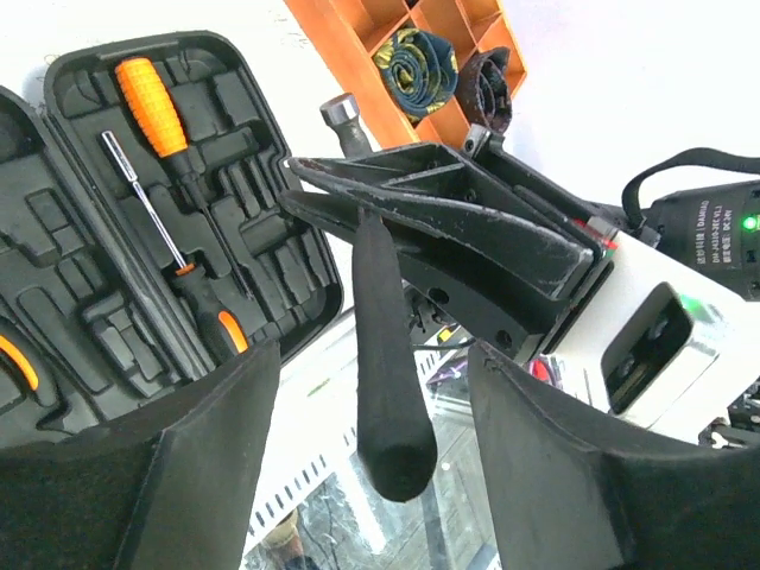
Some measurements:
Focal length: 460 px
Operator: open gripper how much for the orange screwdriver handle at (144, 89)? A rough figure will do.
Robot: Around 1 in across.
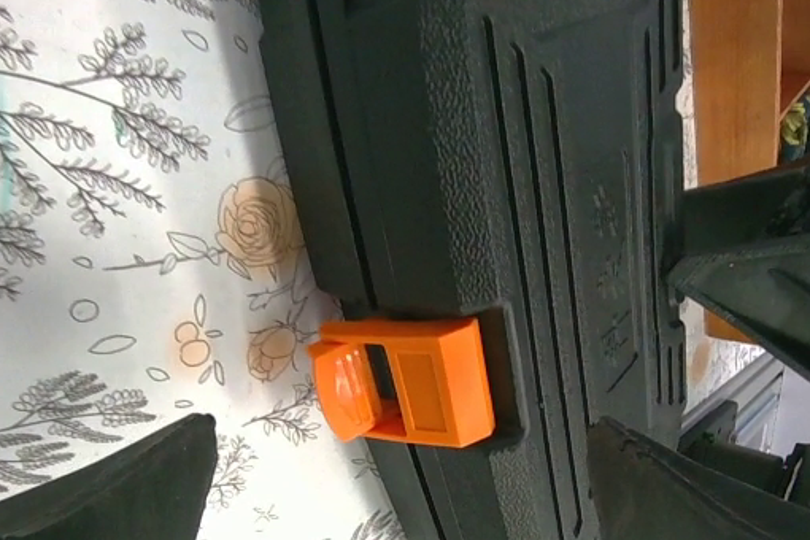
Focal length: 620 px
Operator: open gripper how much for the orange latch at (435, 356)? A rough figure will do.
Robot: Around 2 in across.
